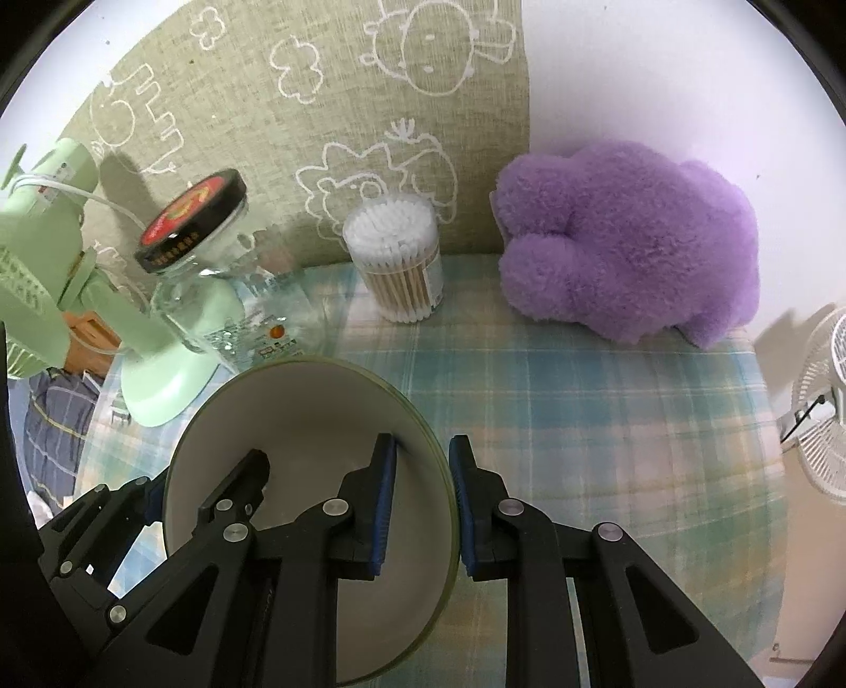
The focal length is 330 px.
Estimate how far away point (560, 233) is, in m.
0.178
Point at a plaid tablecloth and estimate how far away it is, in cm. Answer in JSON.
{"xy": [581, 402], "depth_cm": 18.1}
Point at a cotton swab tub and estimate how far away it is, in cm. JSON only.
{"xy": [401, 264], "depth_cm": 18.2}
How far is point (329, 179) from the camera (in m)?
0.216
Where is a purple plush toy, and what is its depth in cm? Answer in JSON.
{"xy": [629, 238], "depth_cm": 14.9}
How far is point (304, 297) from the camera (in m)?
0.196
